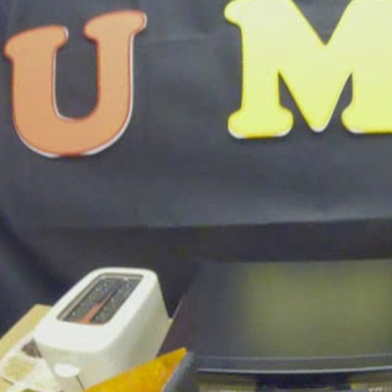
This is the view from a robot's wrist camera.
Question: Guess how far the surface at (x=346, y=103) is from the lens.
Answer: I'd say 0.648 m.

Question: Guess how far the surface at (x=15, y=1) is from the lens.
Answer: I'd say 0.683 m.

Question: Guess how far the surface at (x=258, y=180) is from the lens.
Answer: I'd say 0.690 m.

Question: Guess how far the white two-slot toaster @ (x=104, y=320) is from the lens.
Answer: I'd say 0.455 m.

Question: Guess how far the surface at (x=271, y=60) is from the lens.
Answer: I'd say 0.658 m.

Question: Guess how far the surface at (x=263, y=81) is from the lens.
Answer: I'd say 0.665 m.

